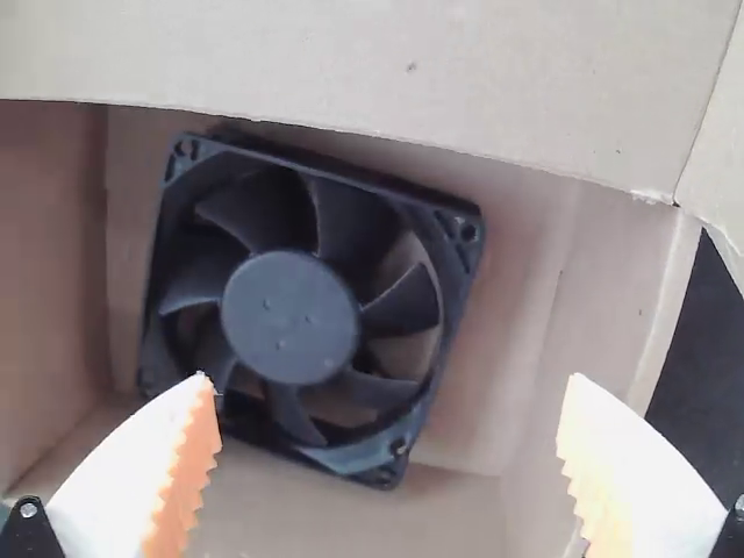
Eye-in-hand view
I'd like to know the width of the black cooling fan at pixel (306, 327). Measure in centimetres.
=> 9.7 cm
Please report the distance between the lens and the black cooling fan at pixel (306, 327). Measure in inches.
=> I'd say 7.5 in.
